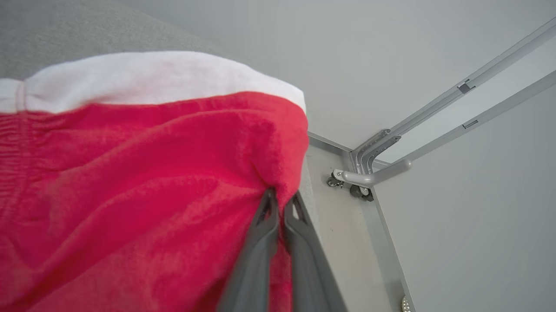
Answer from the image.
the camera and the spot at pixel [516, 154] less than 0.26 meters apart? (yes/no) No
